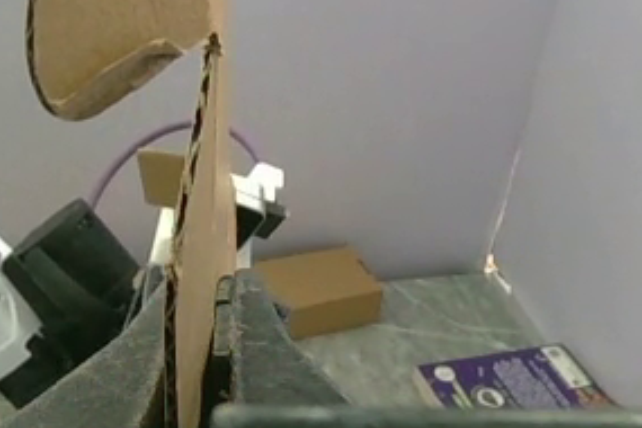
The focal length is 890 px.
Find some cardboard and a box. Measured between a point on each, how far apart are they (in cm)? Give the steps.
Cardboard: pixel (330, 291), depth ≈ 106.1 cm
Box: pixel (539, 379), depth ≈ 100.8 cm
Gap in the image plane ≈ 25.3 cm
Depth gap = 106.1 - 100.8 = 5.3 cm
Distance = √(gap in the image plane² + depth gap²) = √(25.3² + 5.3²) = 25.8 cm
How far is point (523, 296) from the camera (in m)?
1.167
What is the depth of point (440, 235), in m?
1.194
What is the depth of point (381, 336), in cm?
107.8
